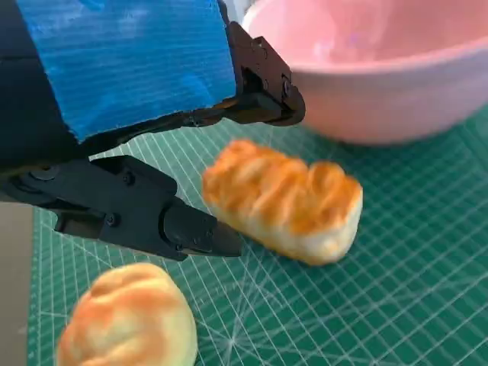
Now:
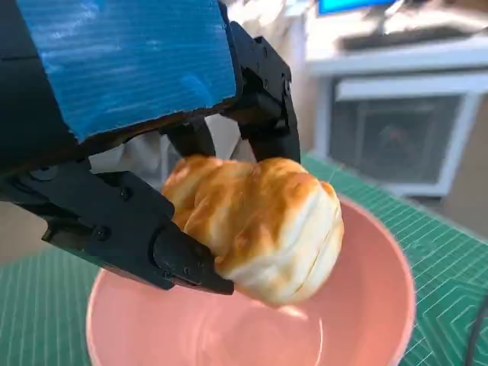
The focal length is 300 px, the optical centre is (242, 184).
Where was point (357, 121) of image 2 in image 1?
out of view
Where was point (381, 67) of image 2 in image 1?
out of view
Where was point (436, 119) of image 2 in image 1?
out of view
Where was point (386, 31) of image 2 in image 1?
out of view
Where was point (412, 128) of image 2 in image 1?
out of view
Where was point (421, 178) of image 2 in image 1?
out of view
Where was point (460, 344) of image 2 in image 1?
out of view
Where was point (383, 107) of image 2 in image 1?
out of view
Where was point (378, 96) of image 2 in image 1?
out of view
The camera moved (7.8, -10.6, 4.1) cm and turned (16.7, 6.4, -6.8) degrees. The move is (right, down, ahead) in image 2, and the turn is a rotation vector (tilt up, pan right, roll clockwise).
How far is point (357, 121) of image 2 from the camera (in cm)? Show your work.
Match in image 1: out of view, so can't triangulate
Depth ≈ 109.0 cm
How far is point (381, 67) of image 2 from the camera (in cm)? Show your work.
Match in image 1: out of view, so can't triangulate
Depth ≈ 83.4 cm
